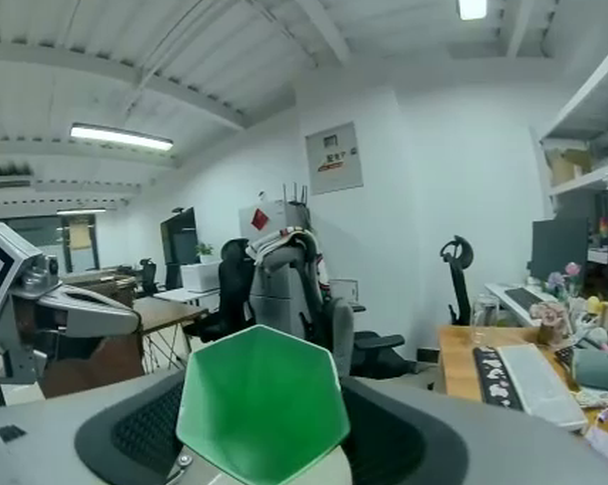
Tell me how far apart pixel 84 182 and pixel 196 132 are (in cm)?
301.3

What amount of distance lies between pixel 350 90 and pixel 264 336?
2266 millimetres

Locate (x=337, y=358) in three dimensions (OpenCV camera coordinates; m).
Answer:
(0.171, 0.537, 0.928)

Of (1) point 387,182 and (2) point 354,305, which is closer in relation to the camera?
(2) point 354,305

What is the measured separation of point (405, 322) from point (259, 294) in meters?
1.311

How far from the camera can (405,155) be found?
1.638m

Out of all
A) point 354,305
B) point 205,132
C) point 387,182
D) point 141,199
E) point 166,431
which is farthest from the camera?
point 141,199

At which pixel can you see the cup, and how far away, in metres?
(262, 402), 0.088 metres

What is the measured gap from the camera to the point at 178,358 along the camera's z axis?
70.29 inches

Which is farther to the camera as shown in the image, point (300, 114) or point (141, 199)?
point (141, 199)

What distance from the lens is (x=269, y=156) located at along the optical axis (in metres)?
2.443

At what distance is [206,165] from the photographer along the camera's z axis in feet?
9.843

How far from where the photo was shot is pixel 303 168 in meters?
2.241

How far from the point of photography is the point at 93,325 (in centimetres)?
13.6

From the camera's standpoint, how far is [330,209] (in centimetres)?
193.5

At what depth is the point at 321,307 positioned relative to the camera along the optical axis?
1.038 meters

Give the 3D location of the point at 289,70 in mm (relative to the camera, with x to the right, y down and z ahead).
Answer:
(-88, -1790, 1951)

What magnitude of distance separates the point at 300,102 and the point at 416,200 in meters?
1.442
